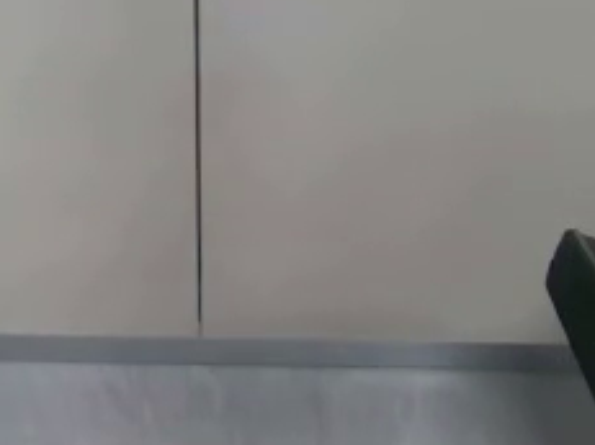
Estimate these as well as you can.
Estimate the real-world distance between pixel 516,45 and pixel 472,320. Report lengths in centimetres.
27.2cm

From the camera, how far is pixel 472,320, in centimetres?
75.6cm

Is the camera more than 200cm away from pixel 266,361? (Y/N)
N

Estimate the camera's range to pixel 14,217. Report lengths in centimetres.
62.9cm

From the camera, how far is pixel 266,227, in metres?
0.660m

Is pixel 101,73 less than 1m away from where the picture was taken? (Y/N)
Y

